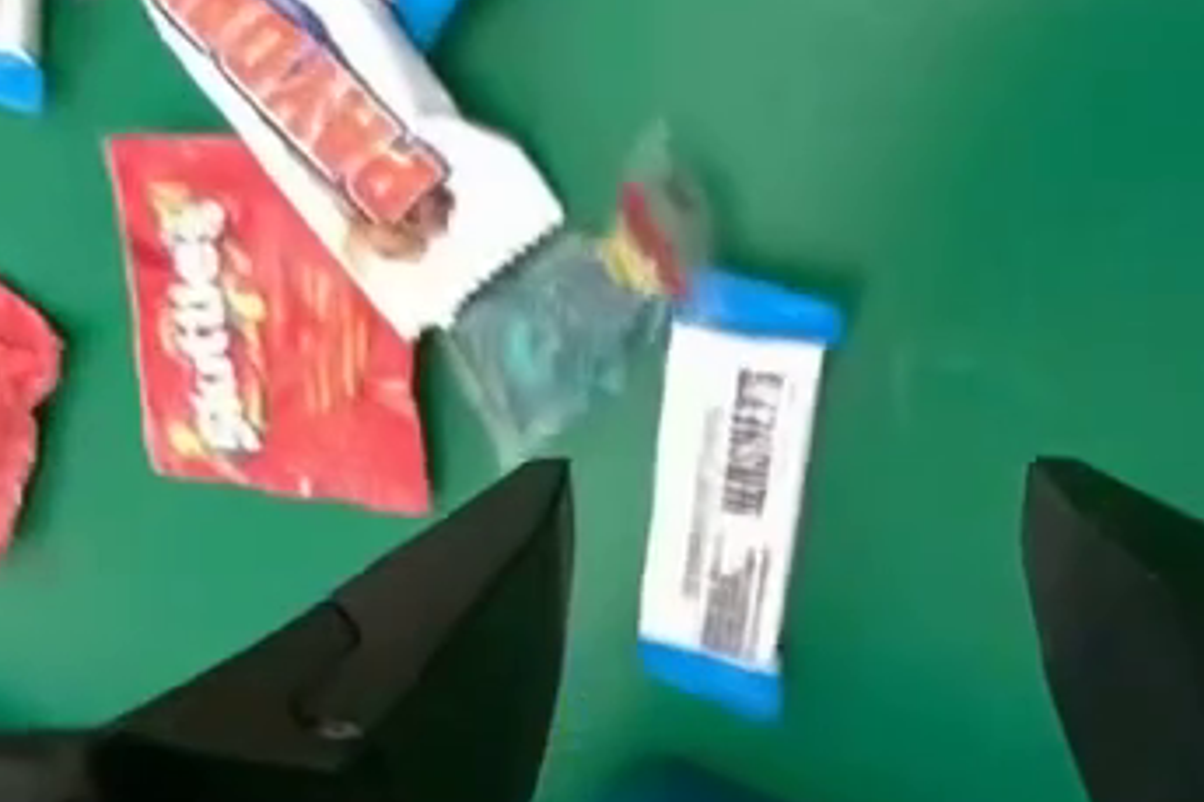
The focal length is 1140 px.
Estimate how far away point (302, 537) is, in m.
0.276
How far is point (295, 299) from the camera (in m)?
0.247
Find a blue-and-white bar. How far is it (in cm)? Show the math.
Pixel: (729, 502)
Edges: (651, 479), (803, 504)
Size in pixels = √((803 - 651)² + (504 - 479)²) = 154 px
Real size ≈ 3.2 cm
Depth = focal length × real size / size in pixels = 1140 × 3.2 / 154 = 23.7 cm
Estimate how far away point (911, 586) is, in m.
0.229
